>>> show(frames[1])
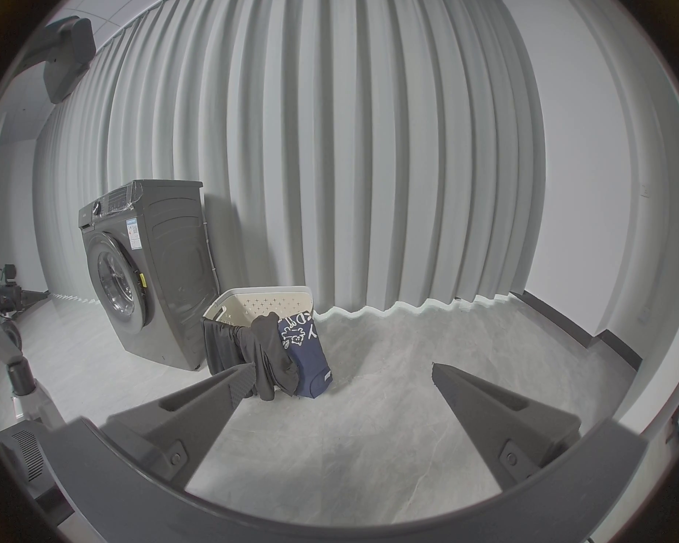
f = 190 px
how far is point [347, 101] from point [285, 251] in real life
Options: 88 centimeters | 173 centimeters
88 centimeters
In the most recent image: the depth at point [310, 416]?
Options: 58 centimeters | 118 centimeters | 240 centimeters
58 centimeters
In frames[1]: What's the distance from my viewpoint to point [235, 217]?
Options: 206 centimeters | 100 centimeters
100 centimeters
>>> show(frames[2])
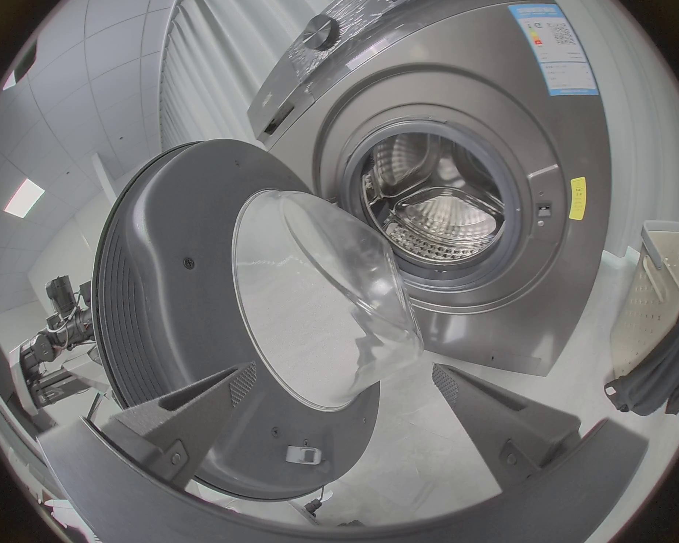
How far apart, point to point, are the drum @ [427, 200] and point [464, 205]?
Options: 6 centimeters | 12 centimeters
12 centimeters
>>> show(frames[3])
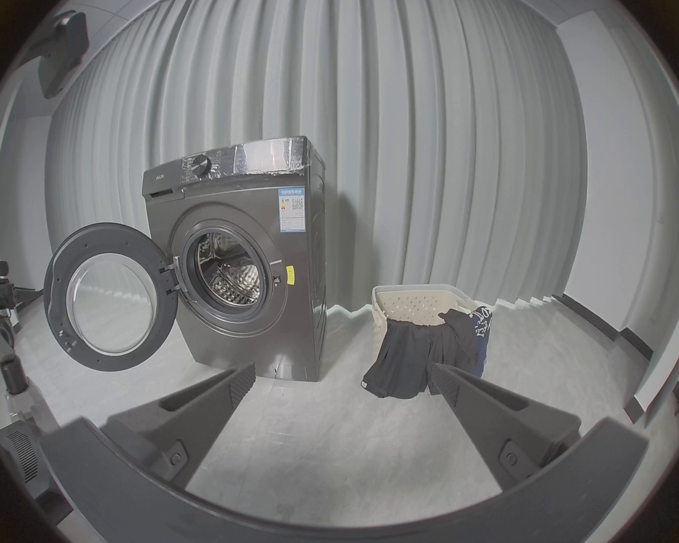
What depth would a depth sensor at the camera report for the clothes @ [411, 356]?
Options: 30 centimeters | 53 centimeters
53 centimeters
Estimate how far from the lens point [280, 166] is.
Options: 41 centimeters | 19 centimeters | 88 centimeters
41 centimeters
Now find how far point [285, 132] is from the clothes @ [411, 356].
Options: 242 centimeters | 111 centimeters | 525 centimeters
111 centimeters
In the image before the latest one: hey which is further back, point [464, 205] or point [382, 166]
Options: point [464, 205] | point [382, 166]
point [382, 166]
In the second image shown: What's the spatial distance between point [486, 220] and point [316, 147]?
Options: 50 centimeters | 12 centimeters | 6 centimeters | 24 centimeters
50 centimeters
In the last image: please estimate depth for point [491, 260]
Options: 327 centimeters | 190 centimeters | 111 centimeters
111 centimeters
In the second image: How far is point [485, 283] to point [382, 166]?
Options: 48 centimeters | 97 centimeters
48 centimeters
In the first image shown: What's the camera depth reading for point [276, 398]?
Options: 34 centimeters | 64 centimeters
64 centimeters
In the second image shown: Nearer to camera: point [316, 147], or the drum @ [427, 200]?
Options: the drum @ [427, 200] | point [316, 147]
point [316, 147]
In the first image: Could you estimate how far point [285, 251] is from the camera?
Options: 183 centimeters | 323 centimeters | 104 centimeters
104 centimeters
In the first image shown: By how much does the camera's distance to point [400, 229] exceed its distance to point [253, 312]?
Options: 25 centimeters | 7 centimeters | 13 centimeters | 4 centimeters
25 centimeters
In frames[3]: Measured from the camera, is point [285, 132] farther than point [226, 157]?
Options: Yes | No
Yes
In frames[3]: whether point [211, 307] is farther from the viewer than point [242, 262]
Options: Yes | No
No
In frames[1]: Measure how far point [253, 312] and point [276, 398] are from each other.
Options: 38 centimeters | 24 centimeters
38 centimeters
